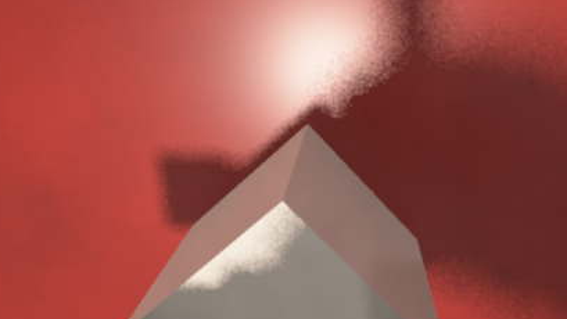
* **farther from viewpoint the cube at x=294, y=297 vs the point at x=563, y=89:** The point at x=563, y=89
* **farther from viewpoint the point at x=25, y=235 vs the point at x=338, y=117:** The point at x=25, y=235
* **range to the point at x=254, y=154:** 15.3 centimeters
* **distance between the cube at x=294, y=297 and the point at x=563, y=89:** 10.5 centimeters
* **farther of the point at x=207, y=54 and the point at x=287, y=182:** The point at x=207, y=54
